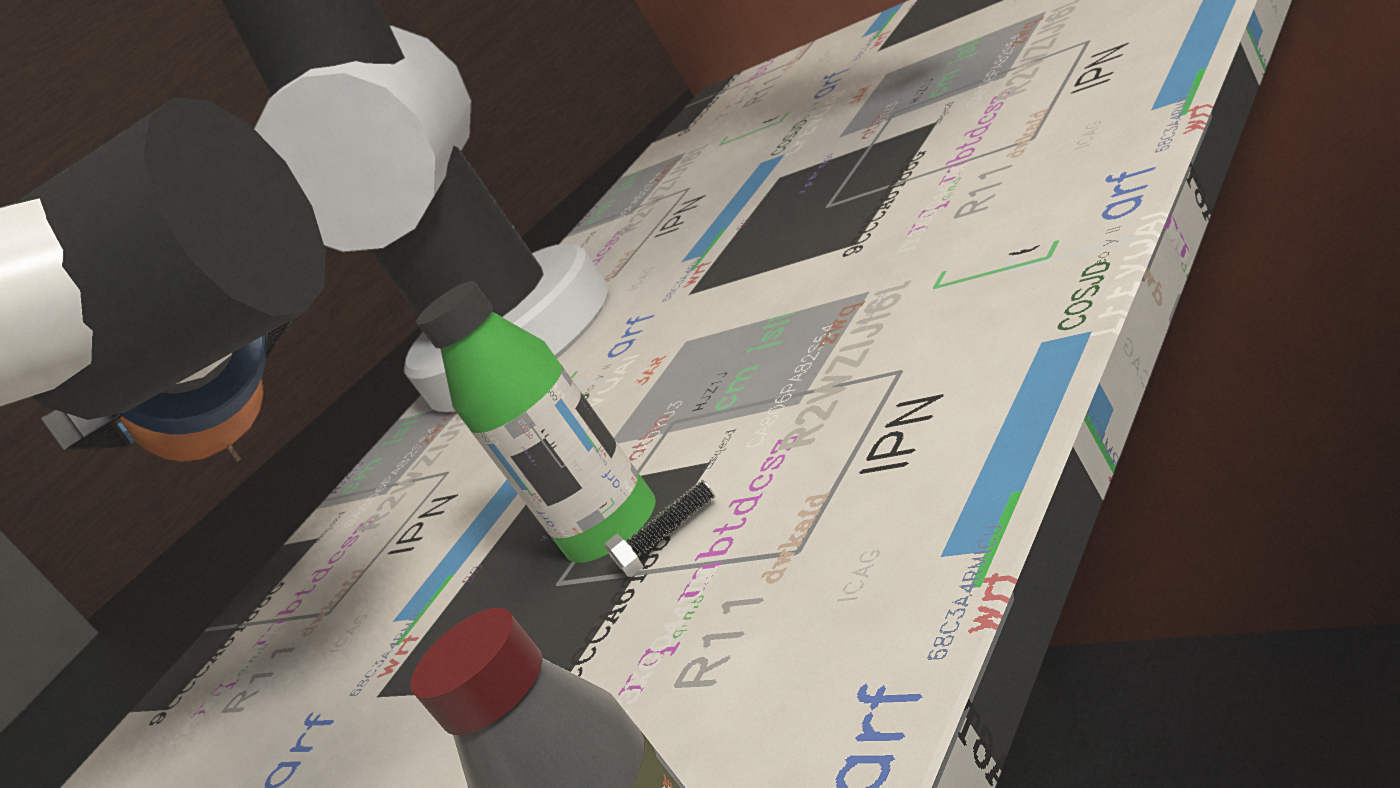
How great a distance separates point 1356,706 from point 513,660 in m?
1.117

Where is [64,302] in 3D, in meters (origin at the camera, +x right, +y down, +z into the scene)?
(-0.210, -0.030, 0.470)

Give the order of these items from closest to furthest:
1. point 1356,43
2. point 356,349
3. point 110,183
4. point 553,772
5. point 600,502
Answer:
1. point 553,772
2. point 110,183
3. point 600,502
4. point 1356,43
5. point 356,349

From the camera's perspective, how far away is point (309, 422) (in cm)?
389.5

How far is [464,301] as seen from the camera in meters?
0.589

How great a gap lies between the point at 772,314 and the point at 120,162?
36.4cm

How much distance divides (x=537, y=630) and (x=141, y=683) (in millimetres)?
2642

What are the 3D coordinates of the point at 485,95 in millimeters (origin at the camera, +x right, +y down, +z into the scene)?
(-639, -889, 4238)

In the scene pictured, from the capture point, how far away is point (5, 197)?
135.53 inches

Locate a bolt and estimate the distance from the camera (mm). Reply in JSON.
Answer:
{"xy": [657, 528], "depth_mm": 599}

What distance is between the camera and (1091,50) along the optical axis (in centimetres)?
80.7

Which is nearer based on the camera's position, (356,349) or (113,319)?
(113,319)

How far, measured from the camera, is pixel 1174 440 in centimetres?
127.8

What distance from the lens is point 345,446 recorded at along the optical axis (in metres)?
3.535

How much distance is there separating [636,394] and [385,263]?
22.0cm

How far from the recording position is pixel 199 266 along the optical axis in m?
0.461

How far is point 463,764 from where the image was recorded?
0.351 meters

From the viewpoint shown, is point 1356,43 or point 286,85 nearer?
point 286,85
